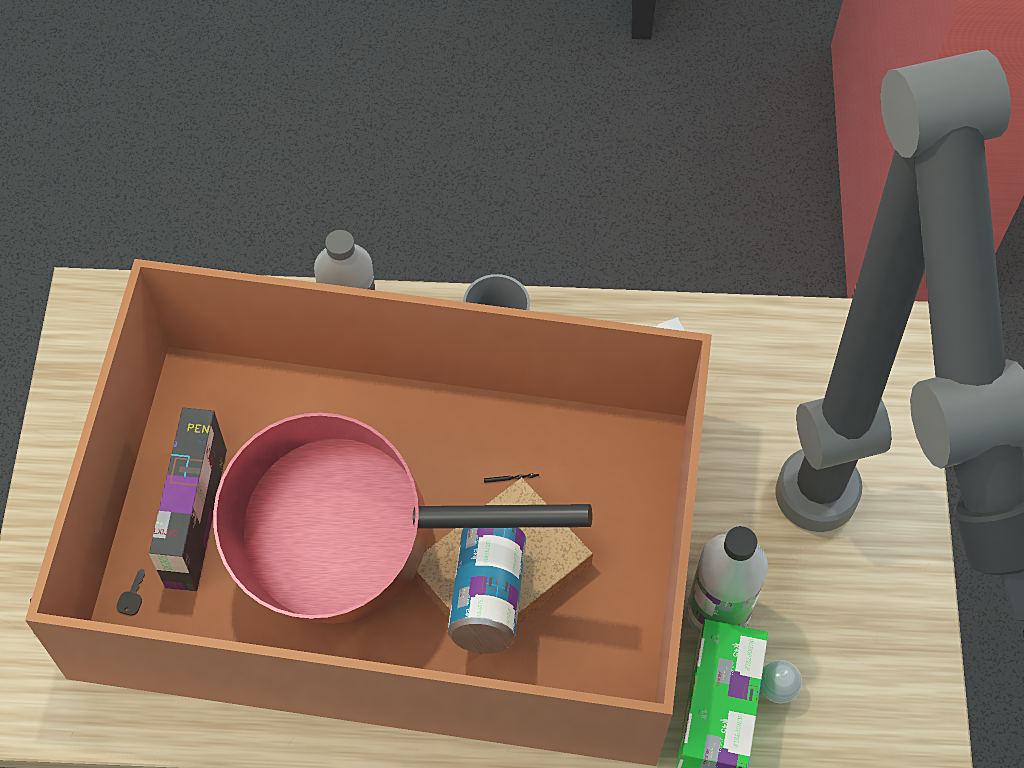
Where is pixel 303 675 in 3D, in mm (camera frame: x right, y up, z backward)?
(-195, -273, -1559)

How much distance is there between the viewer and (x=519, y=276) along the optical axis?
9.488 ft

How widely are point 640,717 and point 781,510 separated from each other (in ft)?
1.15

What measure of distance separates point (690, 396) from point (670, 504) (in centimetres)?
11.8

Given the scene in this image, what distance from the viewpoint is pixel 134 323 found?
1726 millimetres

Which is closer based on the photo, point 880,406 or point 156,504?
point 880,406

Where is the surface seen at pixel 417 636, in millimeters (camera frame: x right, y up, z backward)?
(-97, -259, -1708)

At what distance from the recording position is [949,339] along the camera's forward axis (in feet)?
4.04

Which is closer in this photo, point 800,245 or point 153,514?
point 153,514

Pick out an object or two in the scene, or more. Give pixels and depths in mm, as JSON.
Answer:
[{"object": "ball", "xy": [780, 681], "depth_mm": 1648}, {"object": "bottle", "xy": [727, 579], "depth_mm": 1588}]

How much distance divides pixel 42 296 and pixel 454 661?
4.769ft

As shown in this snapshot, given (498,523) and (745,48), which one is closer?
(498,523)

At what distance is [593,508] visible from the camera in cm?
177.8

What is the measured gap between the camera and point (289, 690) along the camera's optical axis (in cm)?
160.7

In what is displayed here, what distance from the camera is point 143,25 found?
3151mm

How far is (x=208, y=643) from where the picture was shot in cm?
152.7

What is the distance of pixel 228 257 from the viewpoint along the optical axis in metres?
2.90

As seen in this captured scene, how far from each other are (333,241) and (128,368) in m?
0.25
